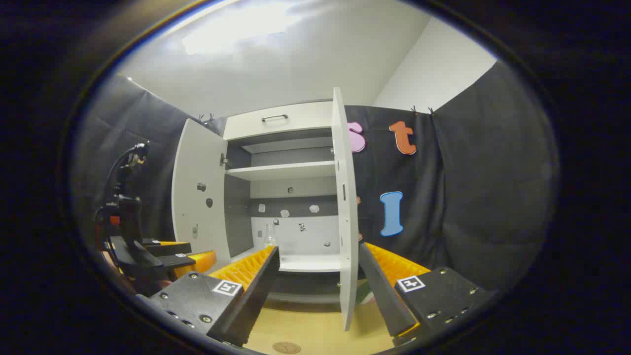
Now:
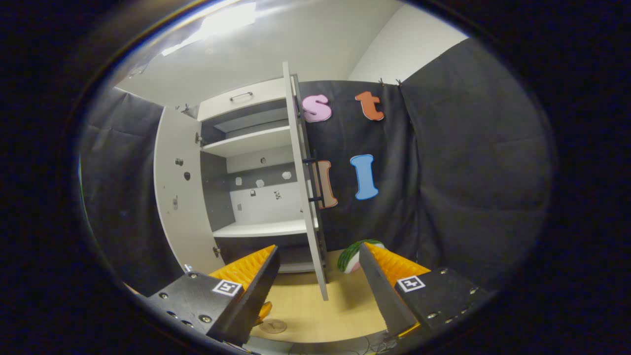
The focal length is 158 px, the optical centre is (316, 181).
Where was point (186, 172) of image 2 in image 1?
[208, 199]
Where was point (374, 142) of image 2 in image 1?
[405, 178]
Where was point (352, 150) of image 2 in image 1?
[383, 185]
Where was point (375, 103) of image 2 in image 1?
[409, 135]
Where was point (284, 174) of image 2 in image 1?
[311, 207]
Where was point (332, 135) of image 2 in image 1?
[364, 168]
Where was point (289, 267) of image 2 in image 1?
[307, 298]
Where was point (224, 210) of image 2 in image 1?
[243, 235]
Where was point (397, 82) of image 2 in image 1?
[429, 110]
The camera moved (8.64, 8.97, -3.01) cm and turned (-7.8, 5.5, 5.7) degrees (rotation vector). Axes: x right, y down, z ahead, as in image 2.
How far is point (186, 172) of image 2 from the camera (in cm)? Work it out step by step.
Match in image 1: (208, 199)
Lens distortion: too large to triangulate
Estimated depth ≈ 47.0 cm
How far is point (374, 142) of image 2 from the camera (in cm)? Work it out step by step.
Match in image 1: (405, 178)
Lens distortion: too large to triangulate
Estimated depth ≈ 96.8 cm
